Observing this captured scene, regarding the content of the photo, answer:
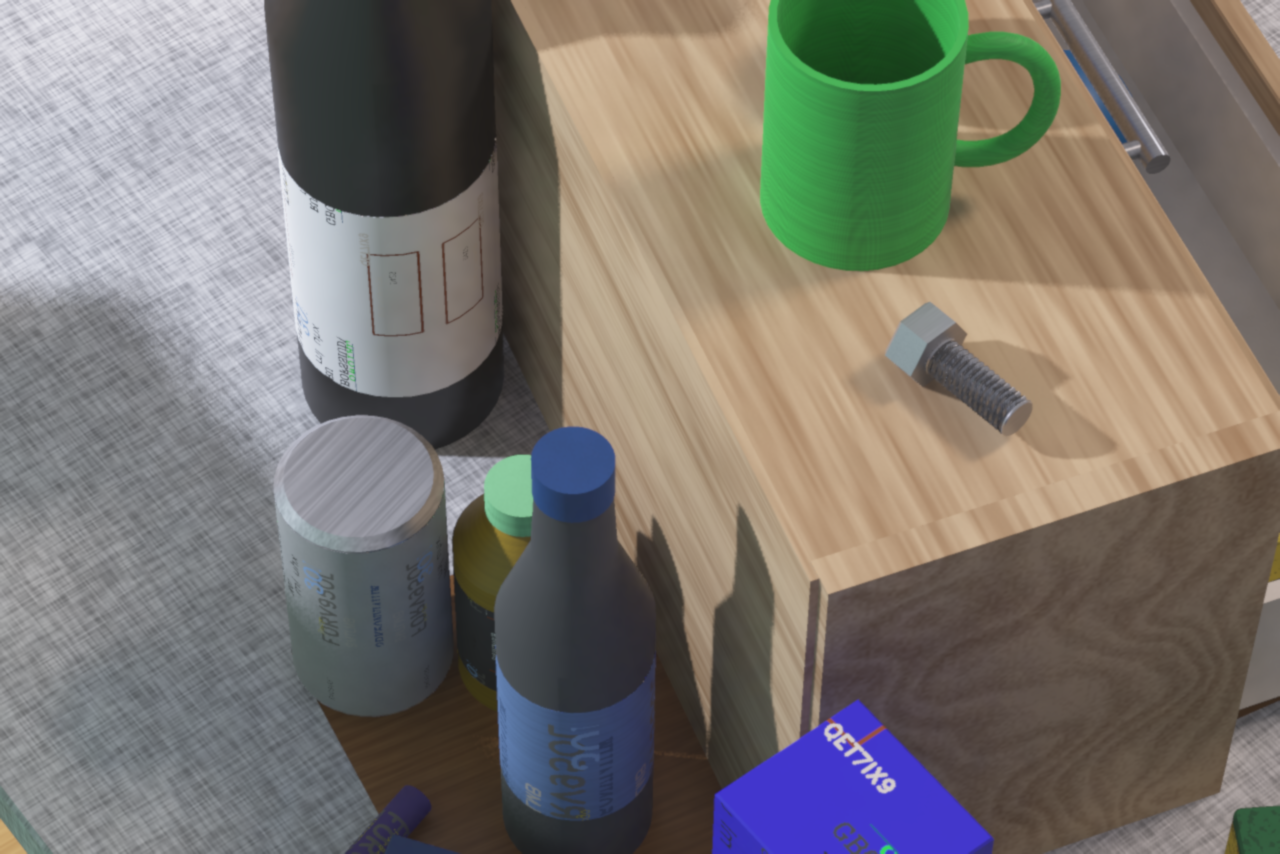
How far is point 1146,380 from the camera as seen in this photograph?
1.400 m

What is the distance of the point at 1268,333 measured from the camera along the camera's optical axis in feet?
5.537

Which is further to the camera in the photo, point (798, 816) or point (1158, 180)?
point (1158, 180)

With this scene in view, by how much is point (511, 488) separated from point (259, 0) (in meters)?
0.413

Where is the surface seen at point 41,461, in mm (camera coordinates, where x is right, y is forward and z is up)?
(-255, 1664, -15)

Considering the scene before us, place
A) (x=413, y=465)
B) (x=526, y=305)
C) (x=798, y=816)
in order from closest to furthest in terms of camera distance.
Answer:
(x=798, y=816)
(x=413, y=465)
(x=526, y=305)

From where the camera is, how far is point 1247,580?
144.4 cm

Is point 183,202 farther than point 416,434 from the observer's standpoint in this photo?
Yes

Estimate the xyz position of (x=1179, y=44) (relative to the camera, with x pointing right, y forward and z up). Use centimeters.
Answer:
(23.7, 171.5, 16.8)

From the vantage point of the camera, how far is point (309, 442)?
59.73 inches

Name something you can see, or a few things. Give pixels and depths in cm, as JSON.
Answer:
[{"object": "mug", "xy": [882, 140], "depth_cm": 137.4}, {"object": "bottle", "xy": [575, 664], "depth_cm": 142.8}]

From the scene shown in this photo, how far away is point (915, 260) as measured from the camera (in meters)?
1.433

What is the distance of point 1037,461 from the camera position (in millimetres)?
1377

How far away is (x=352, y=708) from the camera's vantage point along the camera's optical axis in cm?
157.7

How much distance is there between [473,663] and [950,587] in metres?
0.271

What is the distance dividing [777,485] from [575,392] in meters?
0.251

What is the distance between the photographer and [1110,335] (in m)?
1.412

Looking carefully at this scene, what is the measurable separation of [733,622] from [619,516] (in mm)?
143
